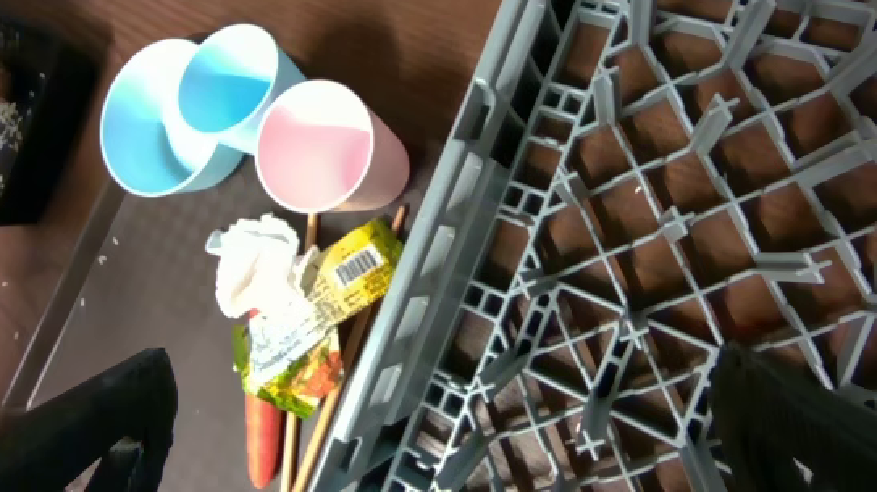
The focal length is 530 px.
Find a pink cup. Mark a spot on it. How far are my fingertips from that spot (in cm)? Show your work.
Where the fingertips would meet: pixel (444, 391), depth ~ 9.5 cm
Pink cup: pixel (330, 150), depth ~ 33.4 cm
Forward = object depth - fingertip depth = 33.4 - 9.5 = 23.9 cm
Right of the fingertips ~ -7.3 cm
Down from the fingertips ~ -6.5 cm
Straight-line distance = sqrt(forward**2 + right**2 + down**2) = sqrt(23.9**2 + (-7.3)**2 + (-6.5)**2) = 25.8 cm
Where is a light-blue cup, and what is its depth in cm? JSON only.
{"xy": [241, 71], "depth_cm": 34.9}
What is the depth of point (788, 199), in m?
0.287
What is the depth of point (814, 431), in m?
0.068
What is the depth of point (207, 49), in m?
0.330
